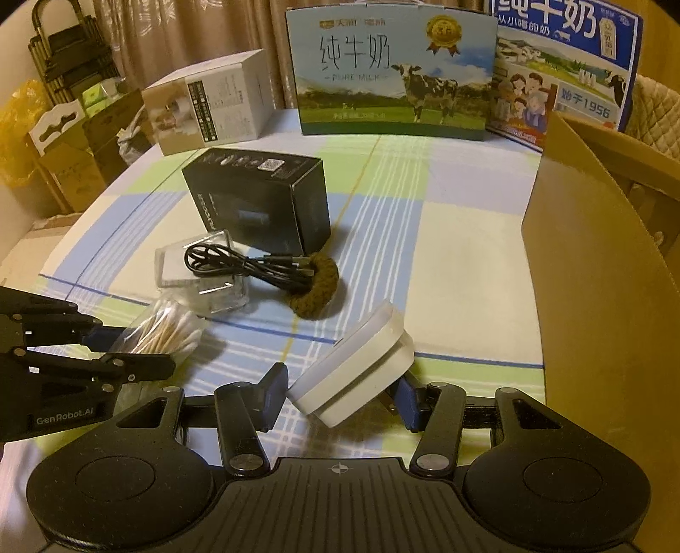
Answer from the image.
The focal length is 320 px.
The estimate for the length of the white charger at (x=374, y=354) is 5.3 cm.
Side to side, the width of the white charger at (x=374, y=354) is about 2.7 cm.
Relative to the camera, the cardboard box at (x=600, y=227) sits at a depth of 12.3 cm.
